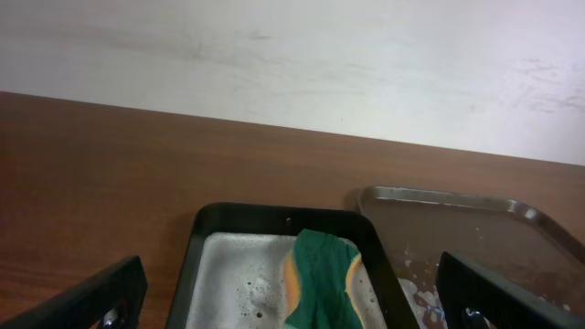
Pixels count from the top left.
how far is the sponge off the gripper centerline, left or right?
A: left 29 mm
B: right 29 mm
B
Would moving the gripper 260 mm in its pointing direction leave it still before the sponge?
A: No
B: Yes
A
